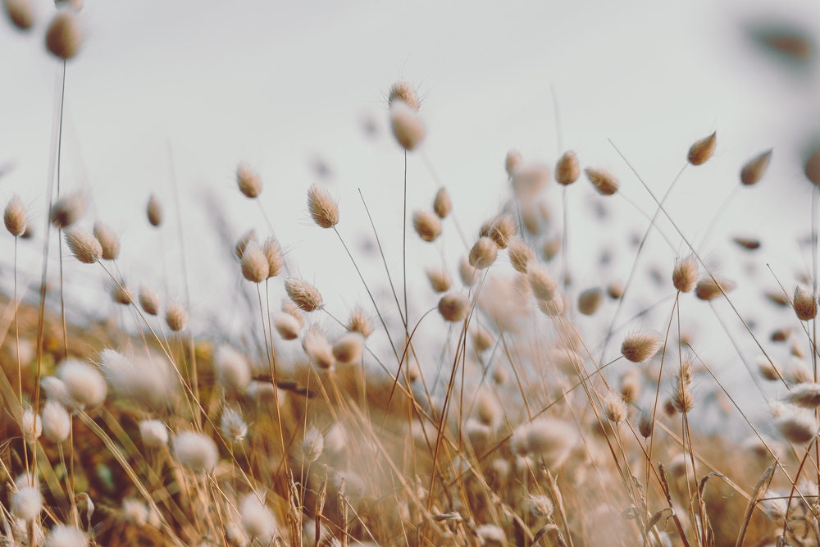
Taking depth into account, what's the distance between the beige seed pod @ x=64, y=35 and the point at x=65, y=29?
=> 0.4 centimetres
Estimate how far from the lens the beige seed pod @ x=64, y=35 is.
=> 41.8 centimetres
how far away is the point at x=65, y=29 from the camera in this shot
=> 41.5 centimetres
